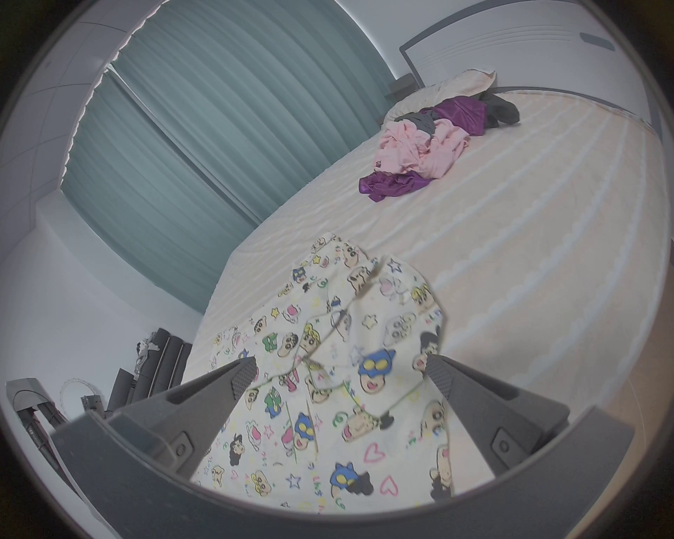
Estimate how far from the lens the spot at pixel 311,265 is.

16.6 in from the camera.

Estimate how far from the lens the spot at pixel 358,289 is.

11.0 in from the camera.

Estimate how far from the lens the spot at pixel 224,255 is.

69.0 in from the camera.

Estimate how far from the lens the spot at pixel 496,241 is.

7.9 in from the camera.

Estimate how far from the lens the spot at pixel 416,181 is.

14.6 in from the camera.

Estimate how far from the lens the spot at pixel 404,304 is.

9.2 in from the camera.

